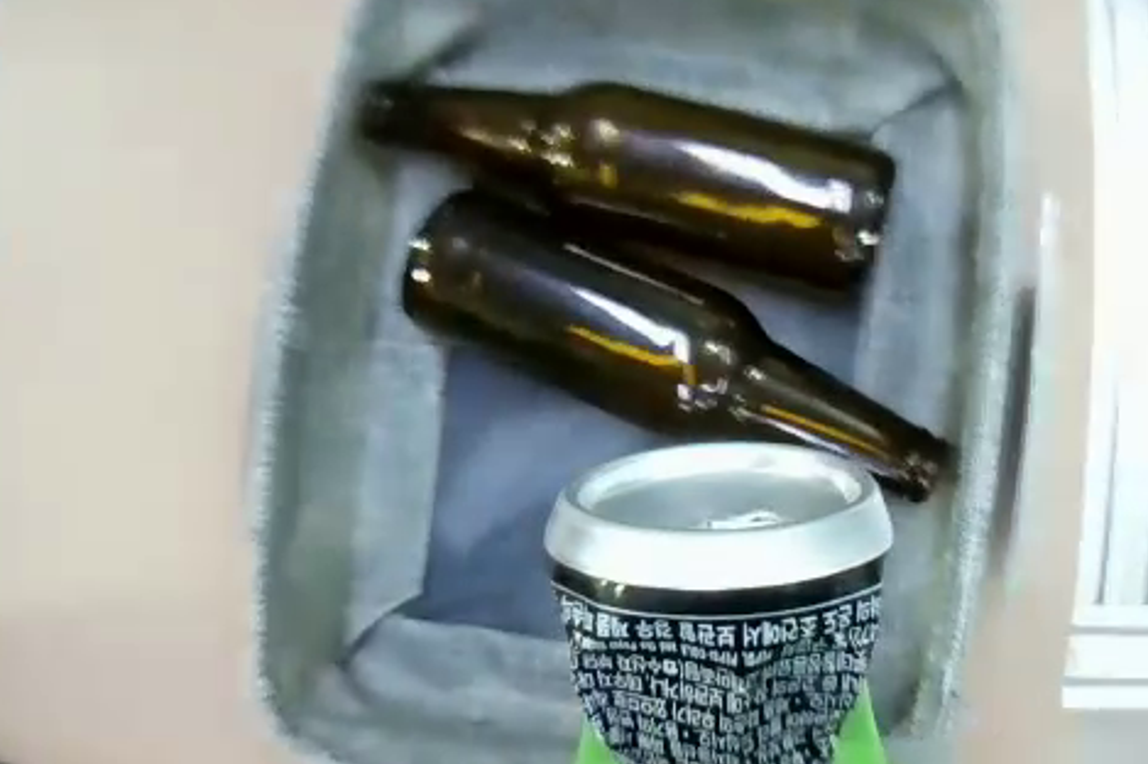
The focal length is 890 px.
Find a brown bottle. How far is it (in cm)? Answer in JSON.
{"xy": [664, 351], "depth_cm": 29.0}
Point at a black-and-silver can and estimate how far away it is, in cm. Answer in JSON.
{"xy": [718, 566], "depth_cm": 10.7}
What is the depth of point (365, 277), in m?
0.312
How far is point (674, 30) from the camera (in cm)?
32.3
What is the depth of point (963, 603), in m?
0.262
